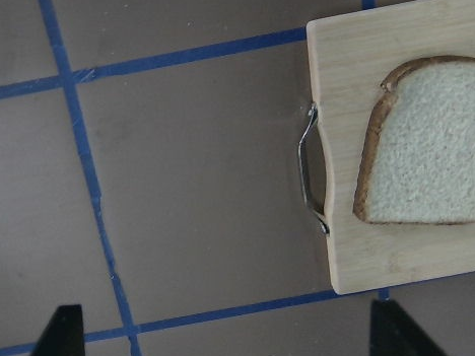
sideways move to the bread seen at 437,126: right: 7.0 in
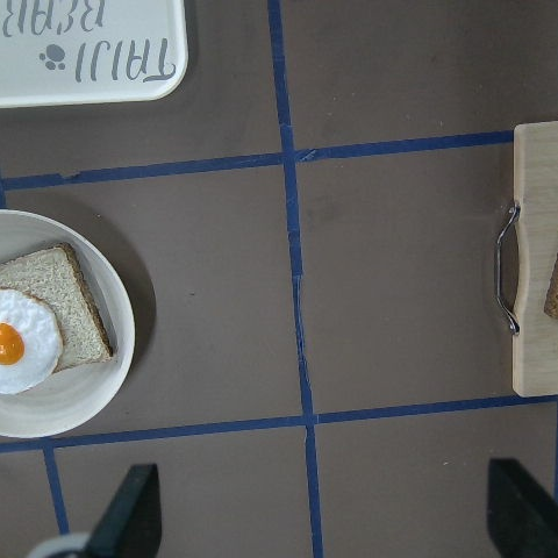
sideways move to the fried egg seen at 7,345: left: 9.4 in
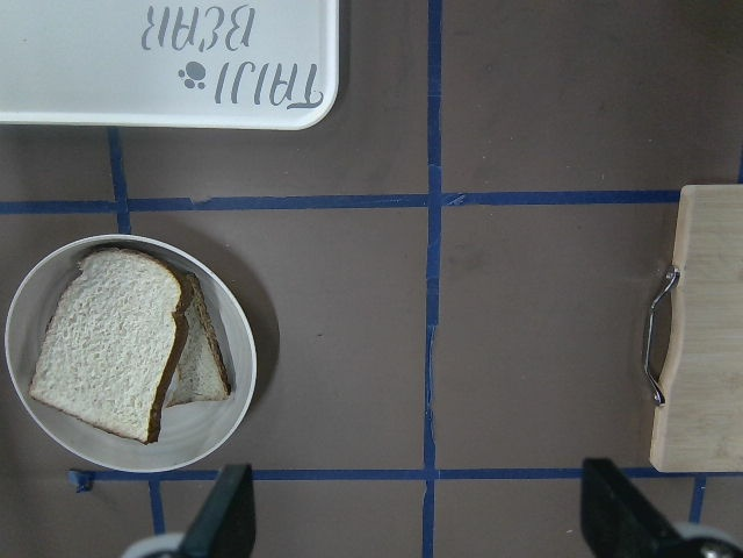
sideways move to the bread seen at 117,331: left: 8.1 in
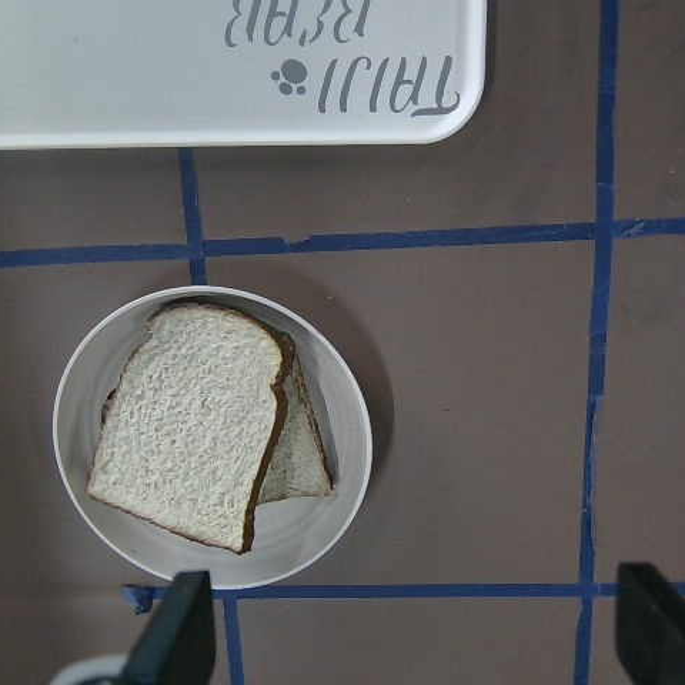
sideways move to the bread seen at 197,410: left: 4.3 in
